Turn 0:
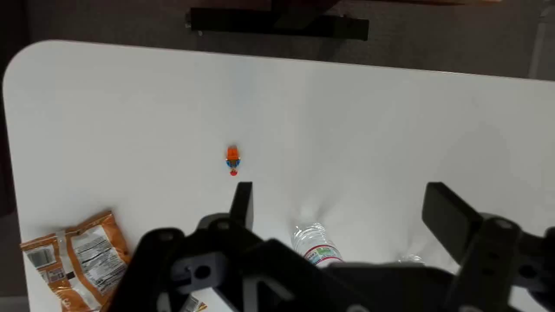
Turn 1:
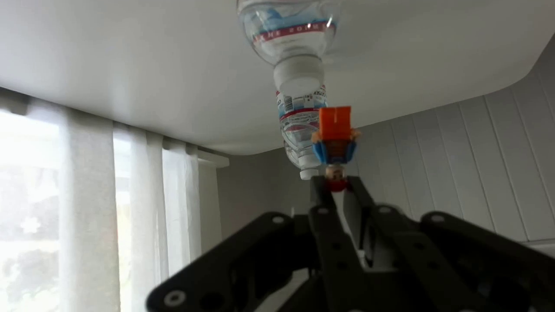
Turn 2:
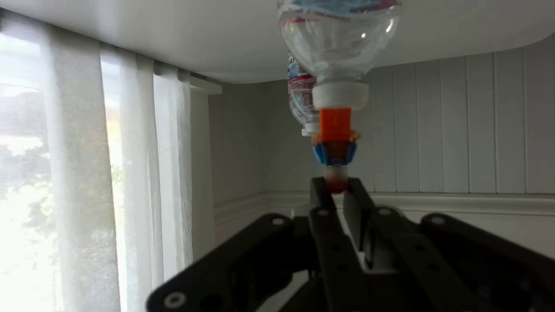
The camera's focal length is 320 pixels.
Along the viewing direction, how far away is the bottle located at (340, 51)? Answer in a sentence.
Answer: It's about 151 mm away.
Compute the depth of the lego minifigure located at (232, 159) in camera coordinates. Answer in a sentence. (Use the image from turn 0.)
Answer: I'd estimate 513 mm.
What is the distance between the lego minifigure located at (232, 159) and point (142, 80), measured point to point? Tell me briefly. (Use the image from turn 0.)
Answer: approx 181 mm
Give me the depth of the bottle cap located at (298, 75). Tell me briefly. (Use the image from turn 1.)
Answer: About 171 mm.
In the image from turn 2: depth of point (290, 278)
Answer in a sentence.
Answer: The camera is 123 mm from point (290, 278).
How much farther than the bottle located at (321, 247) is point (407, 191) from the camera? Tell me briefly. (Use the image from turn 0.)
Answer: About 115 mm.
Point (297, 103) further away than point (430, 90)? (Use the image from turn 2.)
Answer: no
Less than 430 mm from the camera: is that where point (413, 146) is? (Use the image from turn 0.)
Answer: no
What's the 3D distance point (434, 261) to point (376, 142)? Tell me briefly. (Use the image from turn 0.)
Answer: approx 276 mm
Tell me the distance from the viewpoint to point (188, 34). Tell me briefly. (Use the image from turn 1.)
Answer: 427 mm or so.
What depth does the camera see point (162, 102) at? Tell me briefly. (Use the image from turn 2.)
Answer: 798 mm, roughly.
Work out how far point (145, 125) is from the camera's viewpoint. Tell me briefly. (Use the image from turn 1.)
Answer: Somewhere near 714 mm.
